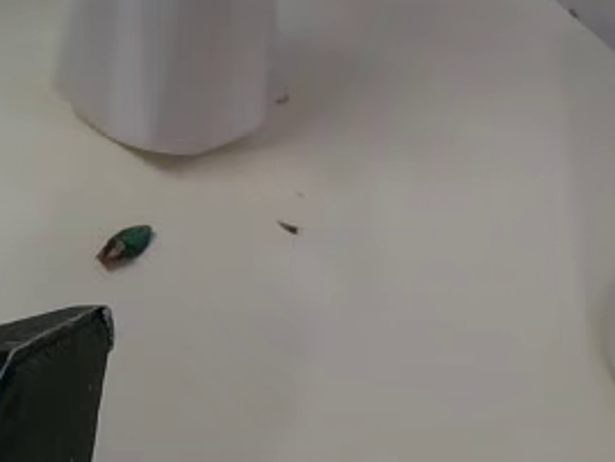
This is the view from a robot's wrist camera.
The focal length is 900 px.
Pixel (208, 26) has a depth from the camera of 281 millimeters.
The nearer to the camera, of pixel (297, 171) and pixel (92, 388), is pixel (92, 388).
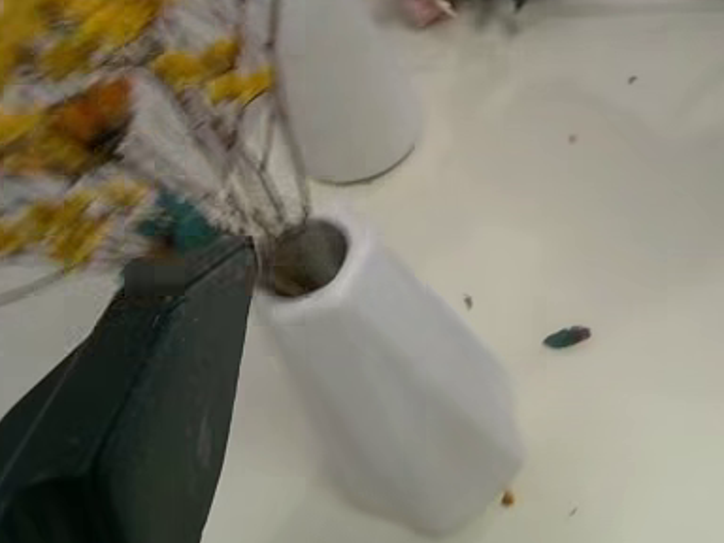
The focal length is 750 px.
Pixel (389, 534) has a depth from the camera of 322 millimeters.
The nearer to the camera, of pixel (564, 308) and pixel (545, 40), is pixel (564, 308).
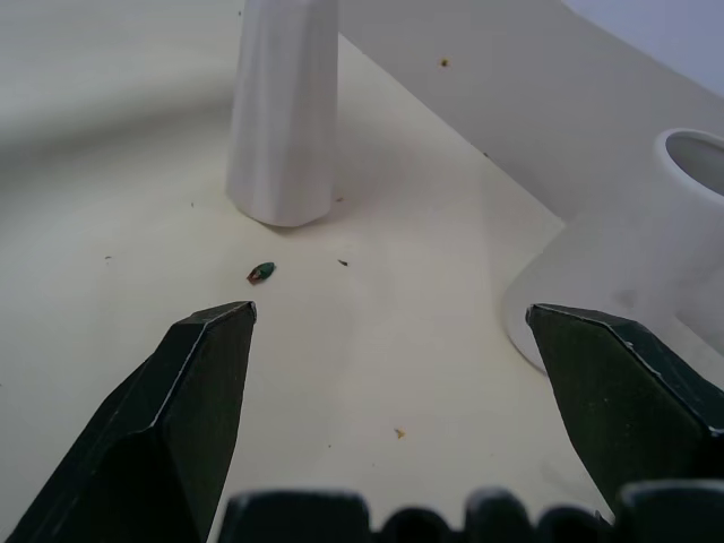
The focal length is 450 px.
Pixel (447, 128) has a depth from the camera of 458 millimeters.
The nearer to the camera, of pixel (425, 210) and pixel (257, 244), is pixel (257, 244).
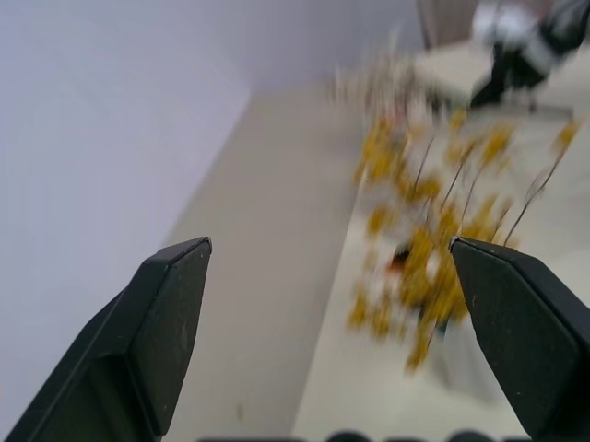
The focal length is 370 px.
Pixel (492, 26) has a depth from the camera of 483 millimeters.
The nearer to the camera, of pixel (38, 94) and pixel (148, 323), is pixel (148, 323).
